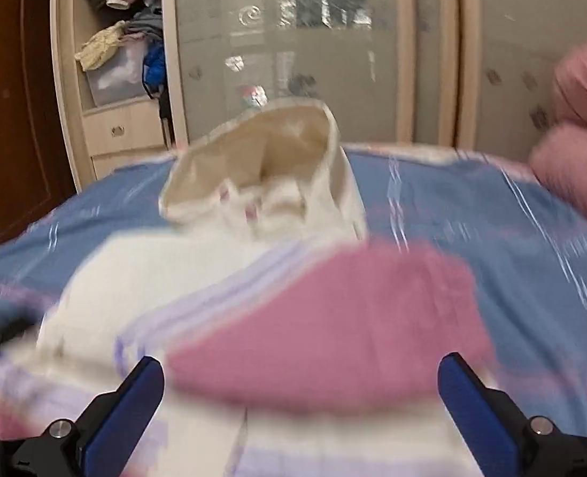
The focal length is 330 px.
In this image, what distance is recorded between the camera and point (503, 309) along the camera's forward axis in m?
0.343

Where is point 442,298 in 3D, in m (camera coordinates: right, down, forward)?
(0.122, 0.047, 0.246)

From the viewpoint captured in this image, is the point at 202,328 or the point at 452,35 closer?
the point at 202,328

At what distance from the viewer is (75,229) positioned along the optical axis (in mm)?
536

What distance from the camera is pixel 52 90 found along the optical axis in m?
1.717

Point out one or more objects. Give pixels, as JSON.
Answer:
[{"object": "brown door", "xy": [4, 92]}]

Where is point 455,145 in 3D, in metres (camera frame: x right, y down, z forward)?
(0.570, -0.340, 1.042)

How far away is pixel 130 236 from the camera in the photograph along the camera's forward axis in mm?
397

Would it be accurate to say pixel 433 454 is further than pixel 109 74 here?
No

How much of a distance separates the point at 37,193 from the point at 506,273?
2.480 meters

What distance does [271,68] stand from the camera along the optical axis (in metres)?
0.998

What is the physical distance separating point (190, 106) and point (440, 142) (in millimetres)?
899

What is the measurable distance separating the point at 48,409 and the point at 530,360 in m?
0.488

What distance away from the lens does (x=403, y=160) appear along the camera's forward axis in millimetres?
850

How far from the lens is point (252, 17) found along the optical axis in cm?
91.3

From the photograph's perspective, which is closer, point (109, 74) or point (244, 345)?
point (244, 345)

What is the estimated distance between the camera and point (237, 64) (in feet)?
3.293

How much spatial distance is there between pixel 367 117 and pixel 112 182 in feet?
2.706
